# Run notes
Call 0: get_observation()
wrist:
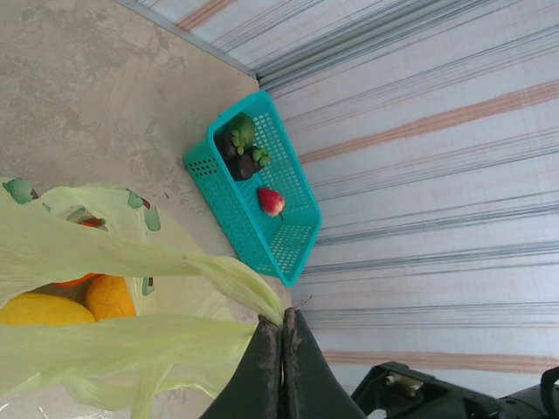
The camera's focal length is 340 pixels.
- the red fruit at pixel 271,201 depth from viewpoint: 31.3 inches.
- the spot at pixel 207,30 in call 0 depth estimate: 29.4 inches.
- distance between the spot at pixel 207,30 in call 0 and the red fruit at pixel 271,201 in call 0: 16.0 inches.
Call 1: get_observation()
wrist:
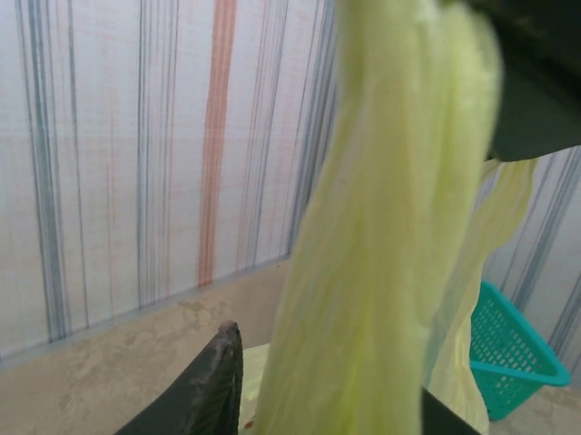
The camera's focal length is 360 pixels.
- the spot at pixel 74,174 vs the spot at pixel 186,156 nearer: The spot at pixel 74,174.
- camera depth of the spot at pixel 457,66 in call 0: 28.9 inches.
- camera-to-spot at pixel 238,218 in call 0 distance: 24.4 inches.
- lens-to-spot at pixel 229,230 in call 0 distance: 26.2 inches.
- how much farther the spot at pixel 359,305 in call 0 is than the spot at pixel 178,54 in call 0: 6.9 inches.
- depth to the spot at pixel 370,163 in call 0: 32.7 inches.
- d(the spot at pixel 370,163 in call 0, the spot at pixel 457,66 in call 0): 10.9 inches.
